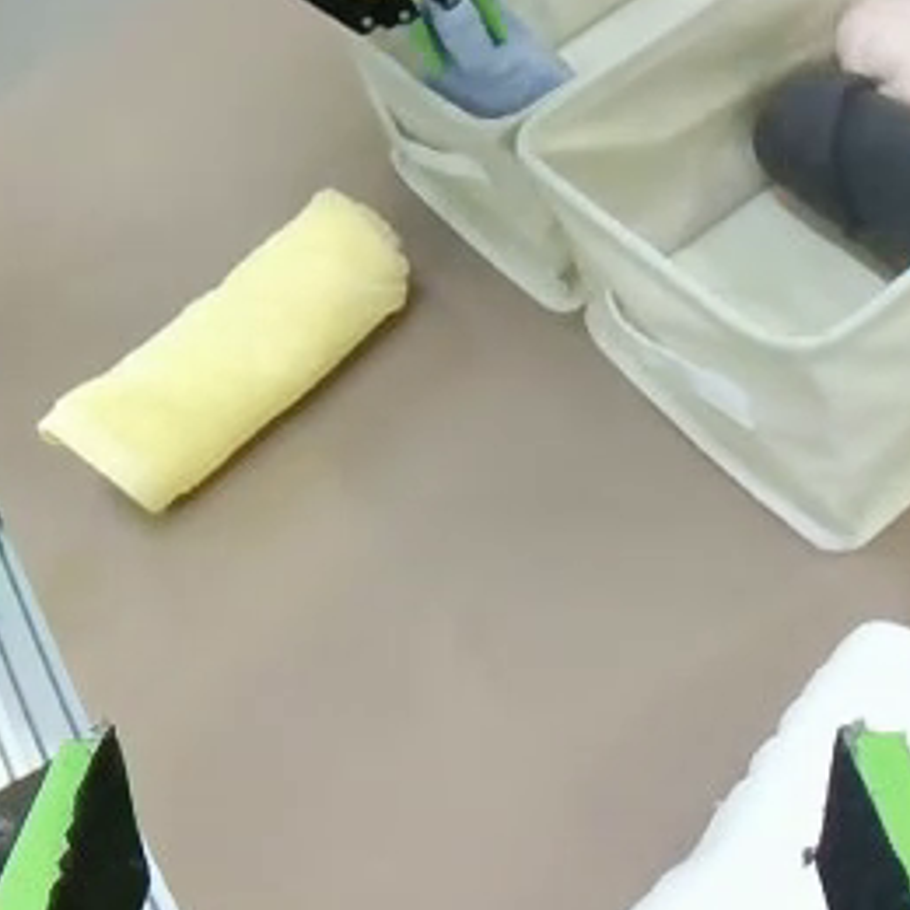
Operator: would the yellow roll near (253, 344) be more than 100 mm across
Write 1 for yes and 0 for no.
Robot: 0
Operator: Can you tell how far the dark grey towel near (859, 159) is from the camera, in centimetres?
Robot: 61.6
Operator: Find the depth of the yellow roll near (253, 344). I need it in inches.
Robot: 28.0
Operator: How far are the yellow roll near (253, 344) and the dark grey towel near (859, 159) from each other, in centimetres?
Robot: 34.6
